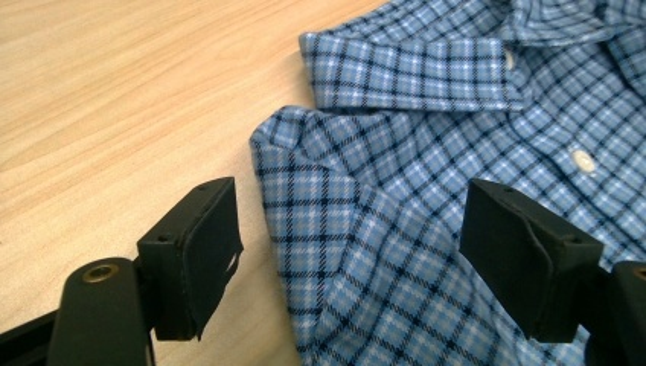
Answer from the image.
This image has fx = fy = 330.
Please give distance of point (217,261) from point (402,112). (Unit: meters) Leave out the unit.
0.086
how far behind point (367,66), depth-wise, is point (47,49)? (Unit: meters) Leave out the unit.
0.021
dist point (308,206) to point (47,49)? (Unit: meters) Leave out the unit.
0.145
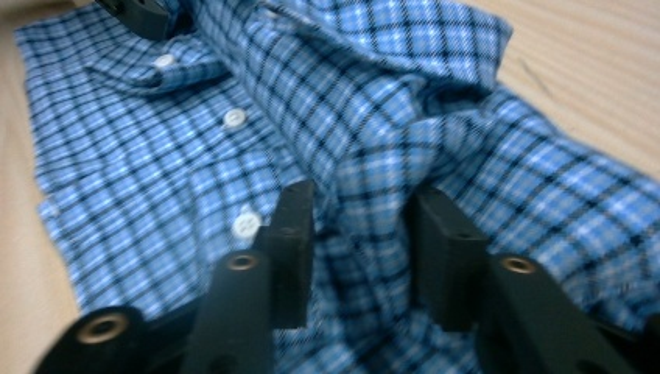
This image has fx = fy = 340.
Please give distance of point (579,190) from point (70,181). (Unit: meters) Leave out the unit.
0.188
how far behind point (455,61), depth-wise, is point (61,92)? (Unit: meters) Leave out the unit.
0.089
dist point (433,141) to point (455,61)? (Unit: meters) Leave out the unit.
0.026
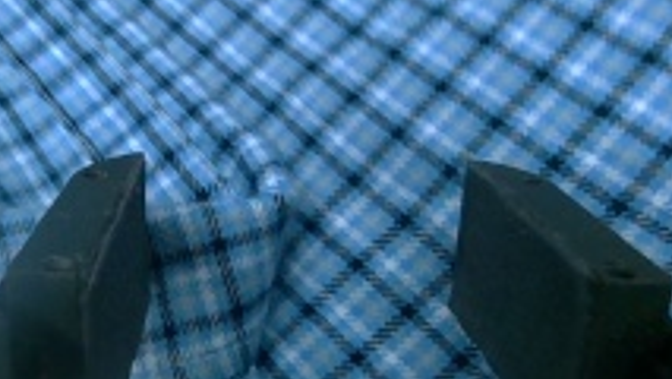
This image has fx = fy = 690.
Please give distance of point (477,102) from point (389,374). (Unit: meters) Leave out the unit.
0.053
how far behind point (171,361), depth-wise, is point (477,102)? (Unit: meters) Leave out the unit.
0.034
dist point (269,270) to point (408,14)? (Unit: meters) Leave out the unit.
0.064
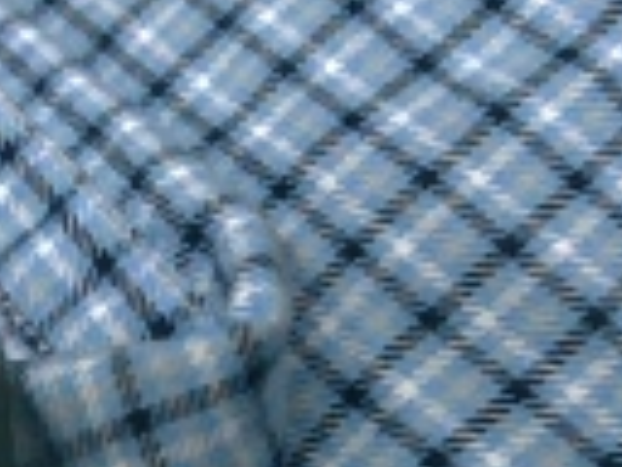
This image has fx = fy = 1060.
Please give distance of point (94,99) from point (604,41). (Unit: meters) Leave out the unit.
0.059
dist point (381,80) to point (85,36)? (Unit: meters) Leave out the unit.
0.038
